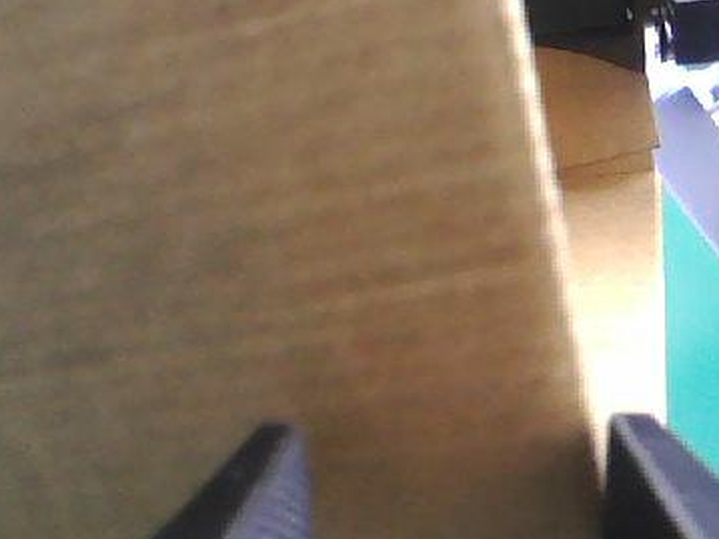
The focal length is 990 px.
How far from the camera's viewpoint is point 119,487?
0.419 ft

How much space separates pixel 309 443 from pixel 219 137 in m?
0.04

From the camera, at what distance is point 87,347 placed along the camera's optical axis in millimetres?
120

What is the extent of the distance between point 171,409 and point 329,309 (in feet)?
0.08

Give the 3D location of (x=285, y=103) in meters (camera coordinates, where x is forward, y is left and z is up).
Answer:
(0.104, 0.008, 0.017)

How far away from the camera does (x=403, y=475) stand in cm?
12.0

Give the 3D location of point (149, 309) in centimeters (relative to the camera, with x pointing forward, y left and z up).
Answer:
(11.7, 2.4, -0.5)

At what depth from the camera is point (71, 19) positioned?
10.4 cm

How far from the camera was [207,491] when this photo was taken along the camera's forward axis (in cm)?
10.0

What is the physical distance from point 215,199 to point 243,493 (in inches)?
1.26

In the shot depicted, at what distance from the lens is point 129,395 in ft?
0.40

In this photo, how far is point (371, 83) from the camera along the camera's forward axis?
10.2cm

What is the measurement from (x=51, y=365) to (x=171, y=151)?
32 millimetres

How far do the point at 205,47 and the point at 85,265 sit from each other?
0.03 metres

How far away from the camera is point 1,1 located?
0.344 ft

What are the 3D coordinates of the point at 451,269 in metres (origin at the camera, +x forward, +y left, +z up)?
(0.109, -0.010, 0.000)

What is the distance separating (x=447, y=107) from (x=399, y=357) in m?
0.03

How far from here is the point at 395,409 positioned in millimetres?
117
